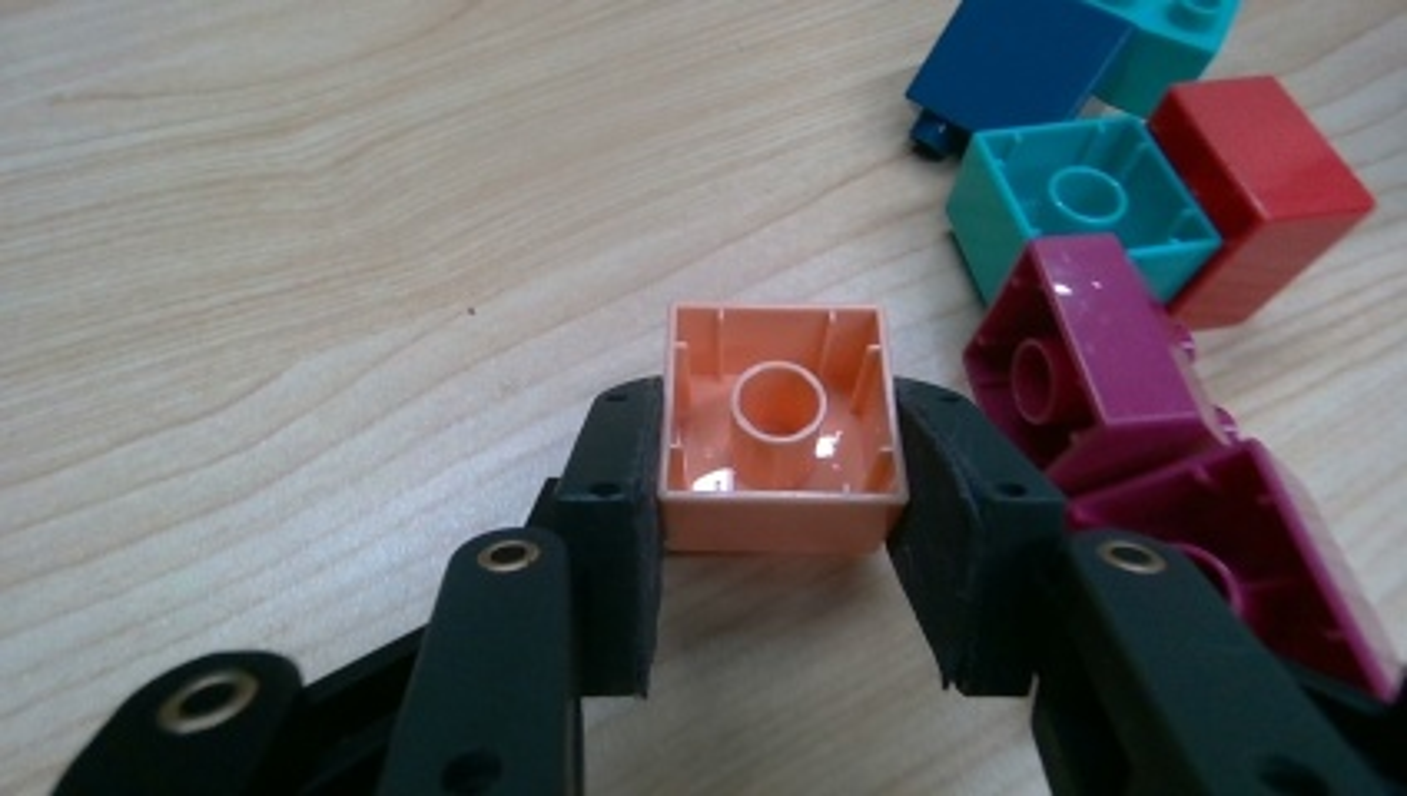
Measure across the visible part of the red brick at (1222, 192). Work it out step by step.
Actual size ≈ 3.7 cm
Edges: (1156, 110), (1292, 278)
Size in the image = √((1292 − 1156)² + (278 − 110)²) = 216 px
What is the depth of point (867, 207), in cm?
15.0
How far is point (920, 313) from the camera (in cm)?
13.7
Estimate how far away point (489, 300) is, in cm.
13.8
